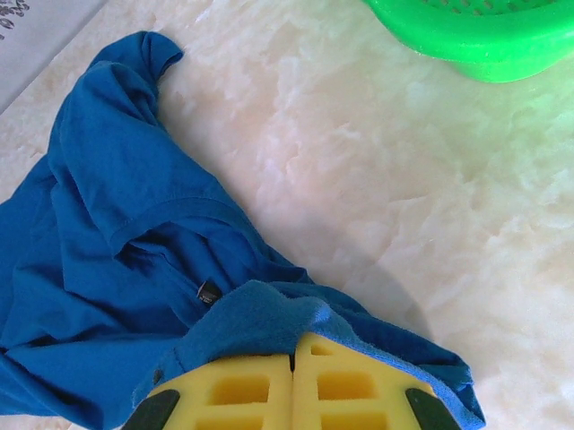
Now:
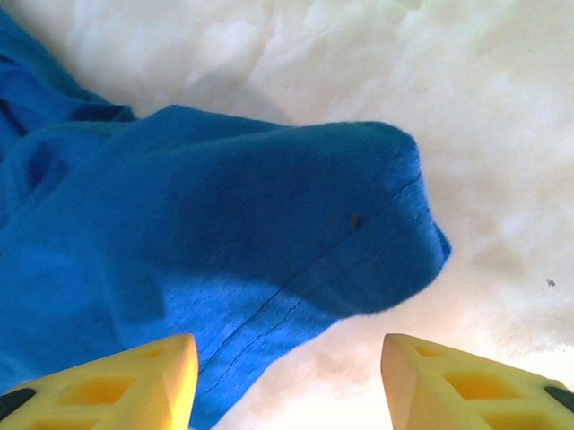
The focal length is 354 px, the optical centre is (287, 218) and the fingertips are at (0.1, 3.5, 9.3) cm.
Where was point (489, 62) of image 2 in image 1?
[546, 277]
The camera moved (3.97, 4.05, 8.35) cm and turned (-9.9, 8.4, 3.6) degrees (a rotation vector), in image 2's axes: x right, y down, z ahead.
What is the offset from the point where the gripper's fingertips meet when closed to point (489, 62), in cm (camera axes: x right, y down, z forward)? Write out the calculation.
In image 1: (546, 277)
Lens distortion: small
Corrected for the turn = (546, 277) rotated by (9.9, -8.4, -3.6) degrees = (473, 200)
Shift in y = 200 - 62 = 138 px
Pixels from centre = 200 - 218 = -18 px
Depth = (focal length * move down - pixels from centre * move ahead) / shift = (354 * 4.05 - (-18) * 8.35) / 138 = (1433.7 - (-150.3)) / 138 = 1584 / 138 = 11.5 cm
Right of the camera = (x - centre x) * depth / focal length = (489 - 287) * 11.5 / 354 = 6.6 cm
Down from the camera = (y - centre y) * depth / focal length = (62 - 218) * 11.5 / 354 = -5.1 cm
From the fingertips = (right, down, depth) - fingertips = (6.6, -5.1, 11.5) - (0.1, 3.5, 9.3) = (6.5, -8.6, 2.2) cm
If I closed now, would that point be between the fingertips? no
